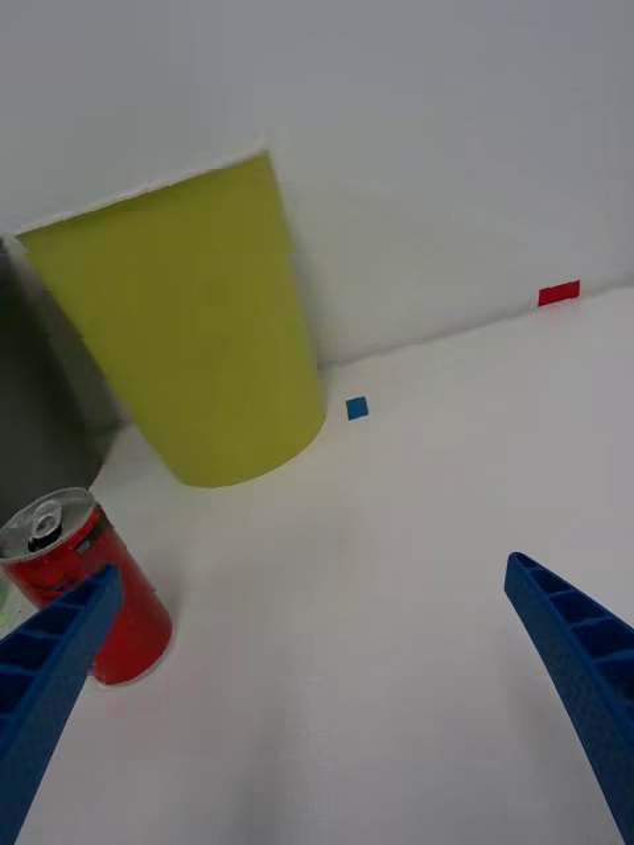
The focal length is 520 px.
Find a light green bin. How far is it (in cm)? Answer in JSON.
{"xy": [186, 343], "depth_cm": 36.3}
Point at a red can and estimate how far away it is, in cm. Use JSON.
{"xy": [134, 629], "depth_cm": 28.0}
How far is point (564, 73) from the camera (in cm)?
44.9
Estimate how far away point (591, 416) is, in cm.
38.0
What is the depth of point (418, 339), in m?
0.57
